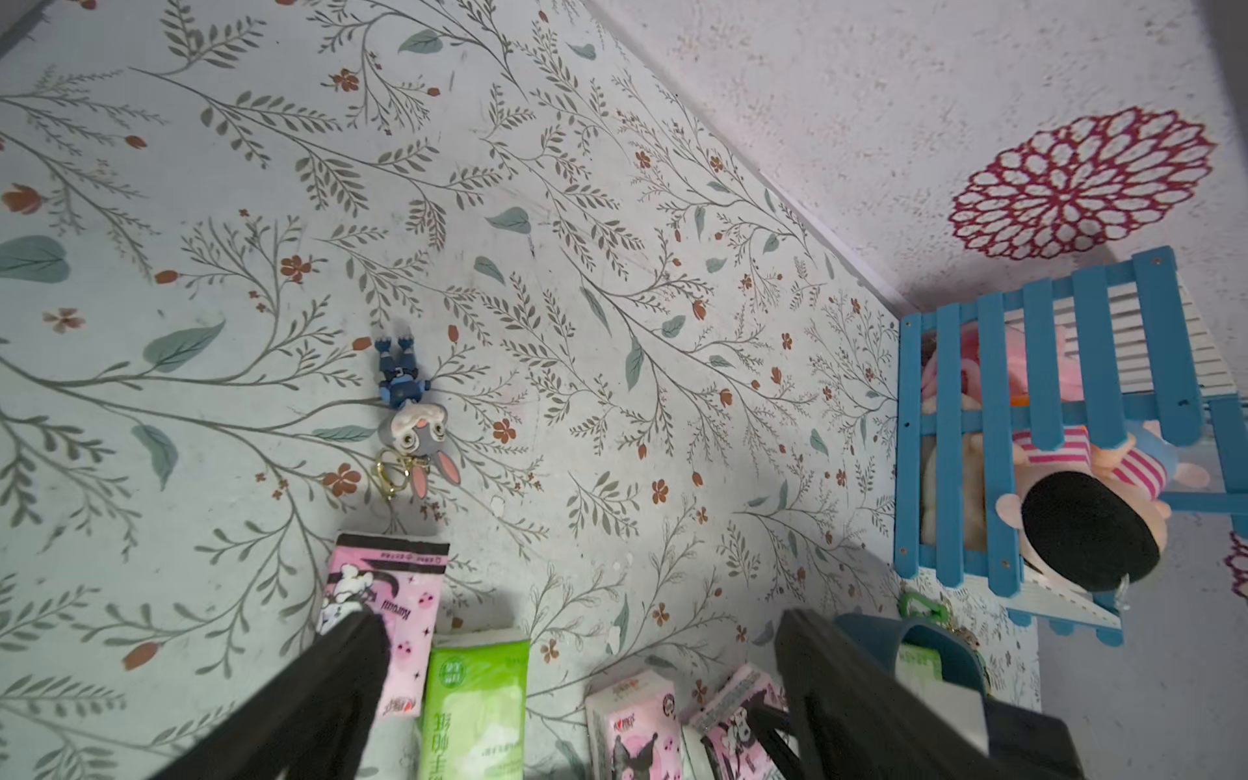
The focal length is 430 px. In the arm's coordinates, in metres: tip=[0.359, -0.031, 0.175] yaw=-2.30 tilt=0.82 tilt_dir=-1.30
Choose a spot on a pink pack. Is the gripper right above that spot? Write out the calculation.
Pink pack: pixel (387, 572)
Going straight down, the gripper lands at: (447, 546)
Error right in the image ~ -0.027 m
Error up in the image ~ -0.008 m
Image right, in the arm's axes = (cos(yaw), sin(yaw)) = (cos(-2.30), sin(-2.30)) = (-0.666, -0.746)
Image up, in the arm's axes = (-sin(yaw), cos(yaw)) = (0.746, -0.666)
Move = error right * image right + error up * image up = -0.027 * (-0.666, -0.746) + (-0.008) * (0.746, -0.666) = (0.012, 0.025) m
Goal = tip + move = (0.359, -0.031) + (0.012, 0.025) = (0.371, -0.006) m
Length of the move = sqrt(0.012**2 + 0.025**2) = 0.028 m
Lined up (within 0.02 m)? 0.028 >= 0.02, so no
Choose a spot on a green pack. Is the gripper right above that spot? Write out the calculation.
Green pack: pixel (478, 664)
Going straight down, the gripper lands at: (447, 546)
Error right in the image ~ 0.018 m
Error up in the image ~ -0.055 m
Image right, in the arm's axes = (cos(yaw), sin(yaw)) = (cos(-2.30), sin(-2.30)) = (-0.666, -0.746)
Image up, in the arm's axes = (-sin(yaw), cos(yaw)) = (0.746, -0.666)
Move = error right * image right + error up * image up = 0.018 * (-0.666, -0.746) + (-0.055) * (0.746, -0.666) = (-0.053, 0.023) m
Goal = tip + move = (0.359, -0.031) + (-0.053, 0.023) = (0.306, -0.008) m
Length of the move = sqrt((-0.053)**2 + 0.023**2) = 0.058 m
Lined up (within 0.02 m)? 0.058 >= 0.02, so no
